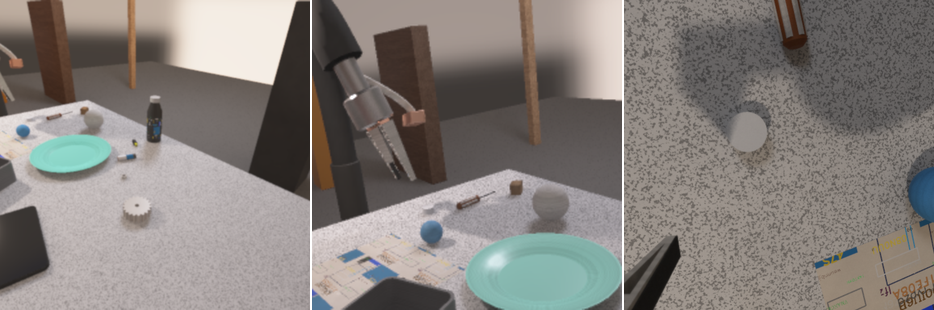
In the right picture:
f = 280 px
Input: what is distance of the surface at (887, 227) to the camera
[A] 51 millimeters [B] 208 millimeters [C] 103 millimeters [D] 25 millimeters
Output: B
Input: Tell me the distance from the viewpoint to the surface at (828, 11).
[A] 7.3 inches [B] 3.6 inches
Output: A
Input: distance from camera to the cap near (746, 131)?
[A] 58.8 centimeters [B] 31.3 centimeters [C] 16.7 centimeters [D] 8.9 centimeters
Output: C
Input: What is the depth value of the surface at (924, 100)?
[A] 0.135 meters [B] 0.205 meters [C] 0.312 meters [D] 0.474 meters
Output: B
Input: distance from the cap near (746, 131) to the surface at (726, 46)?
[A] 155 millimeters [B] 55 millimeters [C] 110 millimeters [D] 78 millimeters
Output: B
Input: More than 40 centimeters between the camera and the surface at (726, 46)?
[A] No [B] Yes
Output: A
